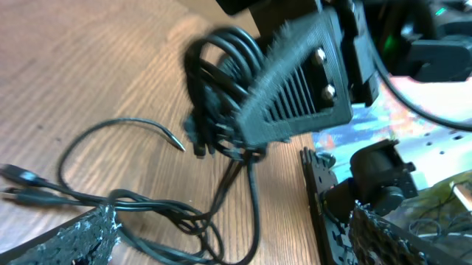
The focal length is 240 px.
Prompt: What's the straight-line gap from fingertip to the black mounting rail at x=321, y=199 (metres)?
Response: 0.374 m

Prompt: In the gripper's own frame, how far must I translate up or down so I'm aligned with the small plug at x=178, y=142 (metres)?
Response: down 0.102 m

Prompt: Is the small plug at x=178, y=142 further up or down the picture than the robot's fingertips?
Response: up

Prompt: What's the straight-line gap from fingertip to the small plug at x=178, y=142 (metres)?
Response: 0.286 m

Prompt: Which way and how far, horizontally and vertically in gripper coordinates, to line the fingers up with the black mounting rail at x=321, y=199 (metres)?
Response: right 0.150 m; down 0.222 m

